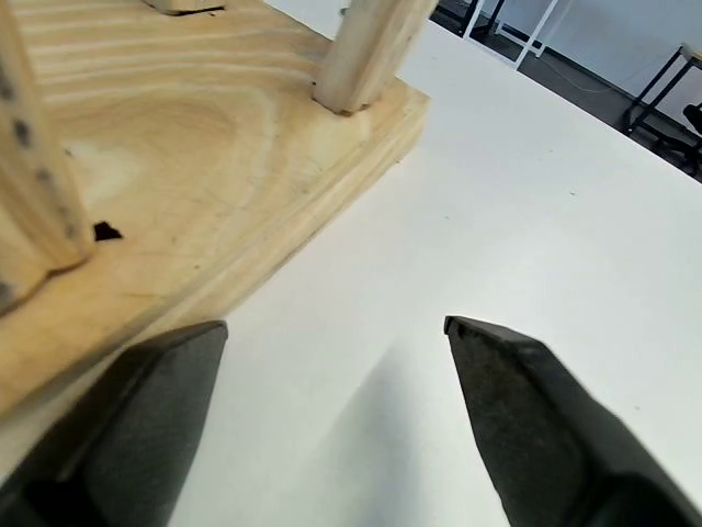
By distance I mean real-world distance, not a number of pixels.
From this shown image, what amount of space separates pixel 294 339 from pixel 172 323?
3.8 centimetres

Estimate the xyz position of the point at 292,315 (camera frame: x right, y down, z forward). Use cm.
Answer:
(-2.0, 1.1, 11.8)

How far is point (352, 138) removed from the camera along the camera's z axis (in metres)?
0.145

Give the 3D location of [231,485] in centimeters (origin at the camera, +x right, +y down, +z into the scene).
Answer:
(-3.0, 5.1, 8.5)

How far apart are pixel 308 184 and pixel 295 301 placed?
0.138ft

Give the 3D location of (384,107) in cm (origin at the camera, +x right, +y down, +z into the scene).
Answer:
(1.8, -9.1, 17.0)

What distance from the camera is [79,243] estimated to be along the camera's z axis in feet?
0.245

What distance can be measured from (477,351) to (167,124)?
0.124 m

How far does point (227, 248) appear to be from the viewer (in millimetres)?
94

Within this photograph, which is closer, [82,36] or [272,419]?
[272,419]

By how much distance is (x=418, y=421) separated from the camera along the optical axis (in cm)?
10.7

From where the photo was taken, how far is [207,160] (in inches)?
4.38

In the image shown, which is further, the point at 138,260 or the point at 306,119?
the point at 306,119

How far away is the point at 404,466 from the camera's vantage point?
0.323 feet

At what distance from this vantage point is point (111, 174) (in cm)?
9.7

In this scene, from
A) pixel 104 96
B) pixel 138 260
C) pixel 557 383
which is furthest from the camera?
pixel 104 96

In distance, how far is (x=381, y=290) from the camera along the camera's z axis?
13.4cm

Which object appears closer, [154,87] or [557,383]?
[557,383]

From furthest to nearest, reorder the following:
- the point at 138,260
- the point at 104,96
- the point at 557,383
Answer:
1. the point at 104,96
2. the point at 138,260
3. the point at 557,383

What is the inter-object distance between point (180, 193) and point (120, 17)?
12.3 cm

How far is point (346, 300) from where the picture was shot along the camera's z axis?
0.417 feet

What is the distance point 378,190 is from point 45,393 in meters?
0.149

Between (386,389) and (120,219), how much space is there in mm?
93
